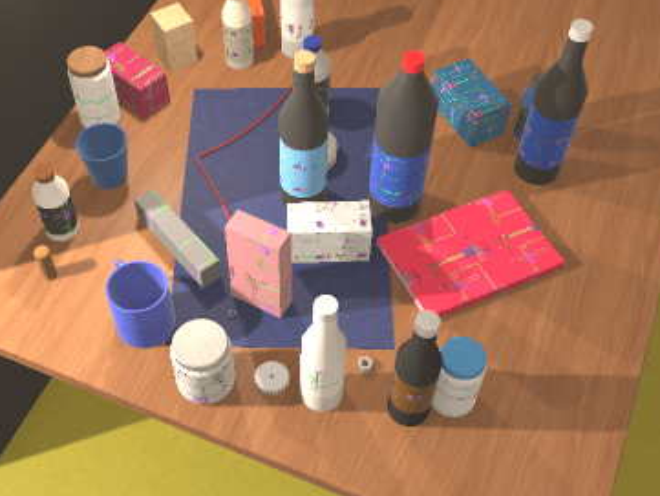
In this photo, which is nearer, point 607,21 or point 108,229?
point 108,229

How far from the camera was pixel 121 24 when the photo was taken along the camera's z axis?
1.834 meters

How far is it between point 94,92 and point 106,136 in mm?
80

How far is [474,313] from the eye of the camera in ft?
4.589

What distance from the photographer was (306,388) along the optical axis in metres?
1.257

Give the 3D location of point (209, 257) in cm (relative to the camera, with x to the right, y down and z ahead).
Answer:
(-18.7, 1.4, 139.2)

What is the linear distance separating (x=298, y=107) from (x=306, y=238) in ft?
0.661

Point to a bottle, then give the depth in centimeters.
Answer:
(238, 28), 164.0 centimeters

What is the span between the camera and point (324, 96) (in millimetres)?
1597

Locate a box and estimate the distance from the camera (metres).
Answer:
[470,103], 1.567 metres

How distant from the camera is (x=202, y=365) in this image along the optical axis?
1.207 m

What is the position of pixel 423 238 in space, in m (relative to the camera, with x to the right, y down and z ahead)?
(0.147, -0.014, 1.461)

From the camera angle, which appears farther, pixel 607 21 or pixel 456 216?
pixel 607 21

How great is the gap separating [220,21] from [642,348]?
3.275 feet

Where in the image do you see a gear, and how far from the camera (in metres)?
(276, 376), 1.310 metres

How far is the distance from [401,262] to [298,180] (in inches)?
8.16

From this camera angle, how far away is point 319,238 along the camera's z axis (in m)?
1.398

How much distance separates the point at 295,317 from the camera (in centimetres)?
138.4

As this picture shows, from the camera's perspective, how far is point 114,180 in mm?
1510
